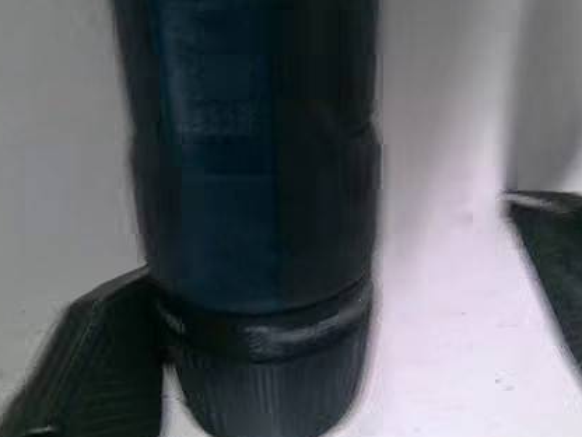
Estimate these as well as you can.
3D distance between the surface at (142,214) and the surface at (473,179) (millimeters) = 59
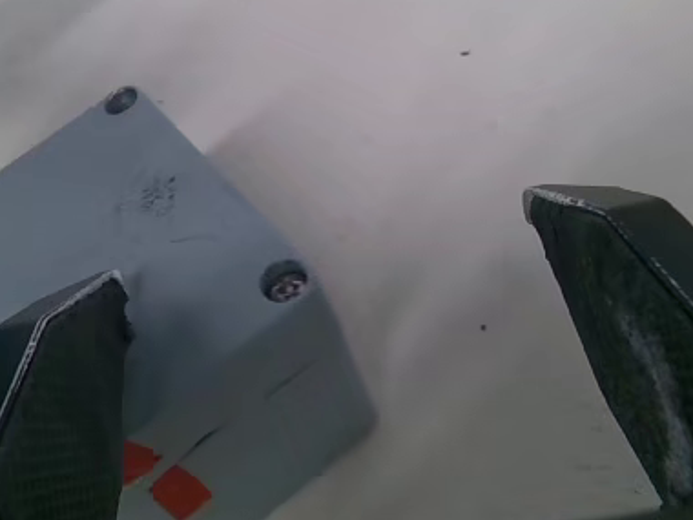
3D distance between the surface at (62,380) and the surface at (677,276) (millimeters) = 65
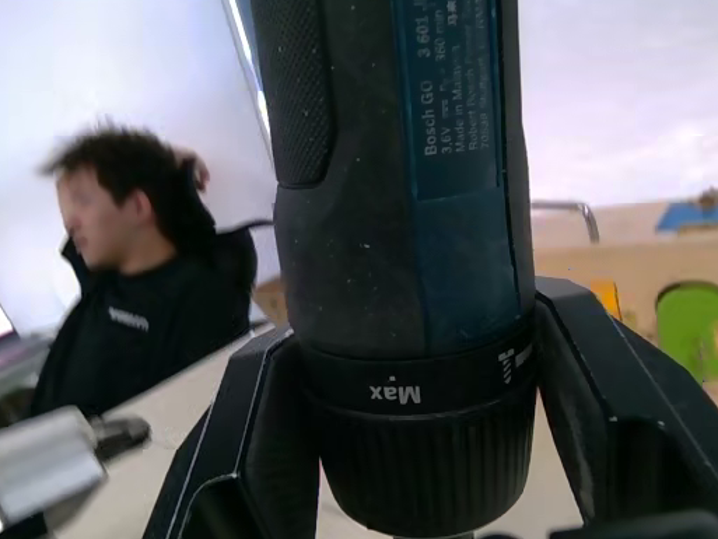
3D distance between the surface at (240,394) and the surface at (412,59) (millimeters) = 49
